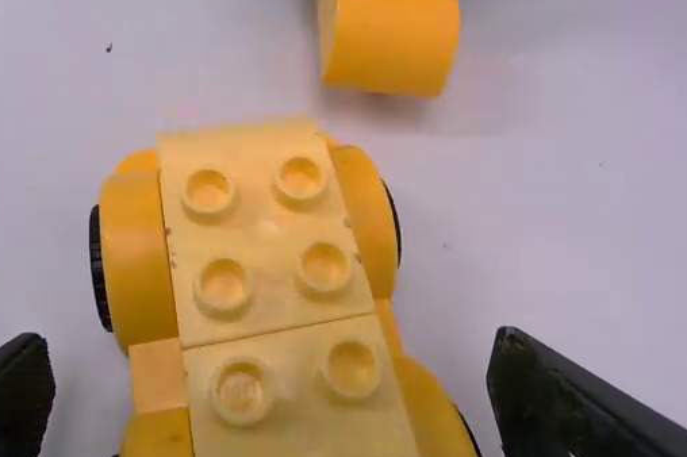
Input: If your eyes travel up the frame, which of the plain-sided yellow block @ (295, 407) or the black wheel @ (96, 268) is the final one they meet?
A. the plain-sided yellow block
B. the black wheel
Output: B.
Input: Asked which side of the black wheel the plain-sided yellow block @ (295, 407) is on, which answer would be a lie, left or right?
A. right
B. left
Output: B.
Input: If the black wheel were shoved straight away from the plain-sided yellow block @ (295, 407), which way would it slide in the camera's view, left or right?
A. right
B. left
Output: B.
